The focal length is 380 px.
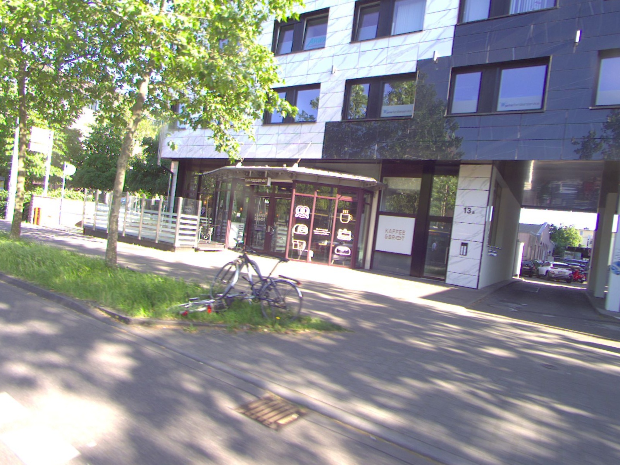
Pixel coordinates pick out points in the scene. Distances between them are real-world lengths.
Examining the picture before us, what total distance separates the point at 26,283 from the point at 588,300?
17429 millimetres

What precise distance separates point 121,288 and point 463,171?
11438 mm

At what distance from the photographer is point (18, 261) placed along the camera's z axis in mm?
7742

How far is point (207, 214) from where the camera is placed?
23.9m

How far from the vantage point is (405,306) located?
8659 millimetres

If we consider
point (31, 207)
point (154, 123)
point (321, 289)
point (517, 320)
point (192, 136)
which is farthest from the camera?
point (31, 207)

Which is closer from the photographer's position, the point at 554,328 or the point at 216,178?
the point at 554,328

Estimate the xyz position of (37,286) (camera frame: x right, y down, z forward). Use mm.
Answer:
(-4641, 889, 6763)

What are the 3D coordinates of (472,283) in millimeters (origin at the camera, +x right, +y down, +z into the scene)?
(5692, 1716, 13000)

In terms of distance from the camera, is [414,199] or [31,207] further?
[31,207]

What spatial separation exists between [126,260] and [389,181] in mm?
10230

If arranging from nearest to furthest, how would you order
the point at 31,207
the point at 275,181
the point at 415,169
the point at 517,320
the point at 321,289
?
the point at 517,320 < the point at 321,289 < the point at 415,169 < the point at 275,181 < the point at 31,207

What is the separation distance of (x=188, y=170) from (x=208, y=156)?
348 centimetres

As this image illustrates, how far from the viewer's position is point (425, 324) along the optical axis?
7086mm

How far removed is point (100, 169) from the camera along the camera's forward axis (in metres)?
40.9

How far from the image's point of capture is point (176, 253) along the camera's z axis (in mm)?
14982

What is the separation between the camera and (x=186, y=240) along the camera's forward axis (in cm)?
1642

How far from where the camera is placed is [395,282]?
498 inches

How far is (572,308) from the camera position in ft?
37.9

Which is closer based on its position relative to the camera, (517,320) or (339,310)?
(339,310)

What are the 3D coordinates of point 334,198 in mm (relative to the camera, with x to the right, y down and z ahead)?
(986, -1271, 14872)

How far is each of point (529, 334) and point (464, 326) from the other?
127 centimetres

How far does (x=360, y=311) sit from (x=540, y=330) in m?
3.76
